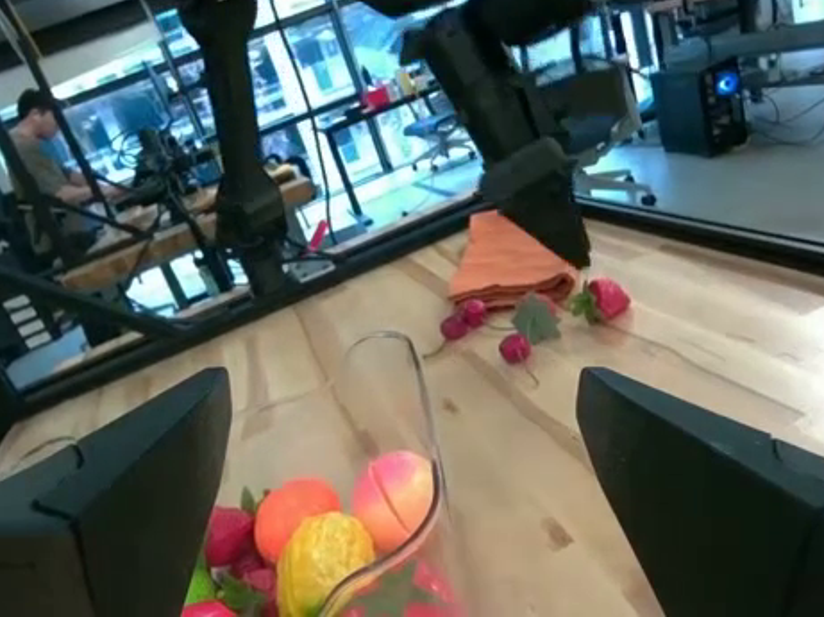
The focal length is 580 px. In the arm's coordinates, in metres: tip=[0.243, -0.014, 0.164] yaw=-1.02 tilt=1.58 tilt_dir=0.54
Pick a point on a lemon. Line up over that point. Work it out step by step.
Lemon: pixel (324, 549)
Where the gripper would land: below the image
Error right in the image: about -0.079 m
Error up in the image: about 0.119 m
Image right, in the arm's axes = (cos(yaw), sin(yaw)) = (cos(-1.02), sin(-1.02)) = (0.523, -0.852)
Image up, in the arm's axes = (-sin(yaw), cos(yaw)) = (0.852, 0.523)
Move = error right * image right + error up * image up = -0.079 * (0.523, -0.852) + 0.119 * (0.852, 0.523) = (0.060, 0.130) m
Goal = tip + move = (0.243, -0.014) + (0.060, 0.130) = (0.303, 0.116) m
Distance to move = sqrt(0.060^2 + 0.130^2) = 0.143 m
Lined up to begin with (within 0.02 m)? 0.143 >= 0.02, so no
